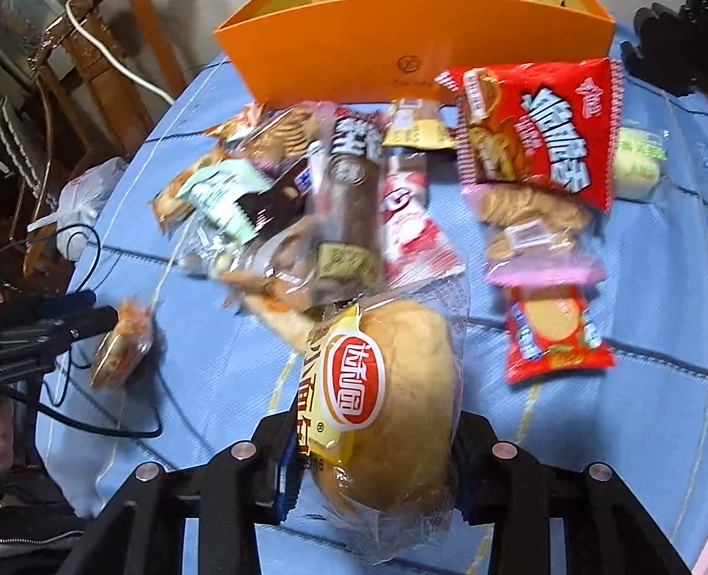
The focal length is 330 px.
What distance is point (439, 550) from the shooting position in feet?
0.49

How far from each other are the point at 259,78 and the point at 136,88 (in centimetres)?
48.4

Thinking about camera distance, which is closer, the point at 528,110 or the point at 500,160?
the point at 528,110

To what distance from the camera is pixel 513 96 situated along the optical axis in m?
0.15

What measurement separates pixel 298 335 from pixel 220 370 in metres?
0.08

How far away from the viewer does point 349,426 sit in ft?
0.26

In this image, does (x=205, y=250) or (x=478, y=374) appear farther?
(x=205, y=250)

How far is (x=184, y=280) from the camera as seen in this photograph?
0.27 metres

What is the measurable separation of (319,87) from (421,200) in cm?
16.9

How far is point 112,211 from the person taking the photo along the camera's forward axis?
34.8cm

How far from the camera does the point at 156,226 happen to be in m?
0.30

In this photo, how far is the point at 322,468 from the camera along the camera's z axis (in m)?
0.08

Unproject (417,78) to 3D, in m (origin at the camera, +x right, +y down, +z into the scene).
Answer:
(0.052, -0.181, 0.244)

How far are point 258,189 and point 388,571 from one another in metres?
0.26

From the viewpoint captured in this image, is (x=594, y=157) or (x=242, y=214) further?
(x=242, y=214)

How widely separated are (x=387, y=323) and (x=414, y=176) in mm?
158

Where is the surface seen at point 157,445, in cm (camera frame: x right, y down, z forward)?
(-16.6, 12.8, 22.0)

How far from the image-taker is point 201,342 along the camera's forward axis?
9.46 inches

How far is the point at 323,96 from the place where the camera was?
0.29 metres

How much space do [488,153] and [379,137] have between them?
3.02 inches

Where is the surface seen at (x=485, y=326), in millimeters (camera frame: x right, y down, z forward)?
(80, 24, 191)
